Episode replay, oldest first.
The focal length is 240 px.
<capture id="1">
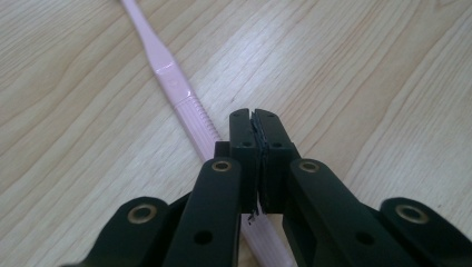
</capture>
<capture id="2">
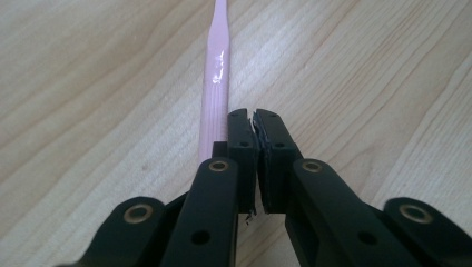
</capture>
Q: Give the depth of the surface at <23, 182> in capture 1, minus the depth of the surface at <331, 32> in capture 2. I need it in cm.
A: -3.0 cm
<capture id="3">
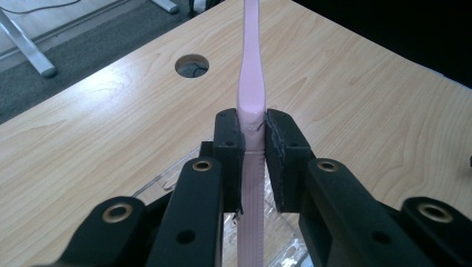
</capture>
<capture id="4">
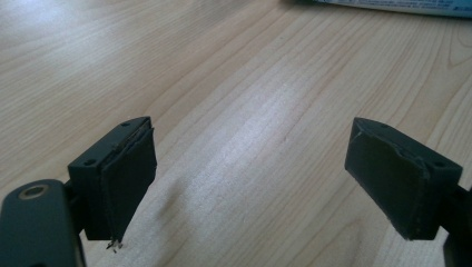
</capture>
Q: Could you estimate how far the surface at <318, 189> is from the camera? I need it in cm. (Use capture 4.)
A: 12.6 cm
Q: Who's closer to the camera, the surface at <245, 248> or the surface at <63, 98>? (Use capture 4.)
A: the surface at <245, 248>
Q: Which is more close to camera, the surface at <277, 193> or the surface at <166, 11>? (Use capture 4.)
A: the surface at <277, 193>
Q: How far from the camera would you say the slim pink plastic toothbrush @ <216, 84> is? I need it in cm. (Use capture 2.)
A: 12.5 cm
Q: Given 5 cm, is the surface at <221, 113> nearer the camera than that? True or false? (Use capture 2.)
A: false
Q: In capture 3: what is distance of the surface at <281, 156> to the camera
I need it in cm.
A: 8.3 cm
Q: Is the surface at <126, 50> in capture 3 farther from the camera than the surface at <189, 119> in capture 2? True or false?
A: true
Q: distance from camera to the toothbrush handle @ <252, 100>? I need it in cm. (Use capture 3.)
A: 10.2 cm
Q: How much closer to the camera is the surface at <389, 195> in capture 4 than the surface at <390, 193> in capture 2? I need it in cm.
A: 3.9 cm
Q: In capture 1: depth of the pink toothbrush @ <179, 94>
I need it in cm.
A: 12.0 cm
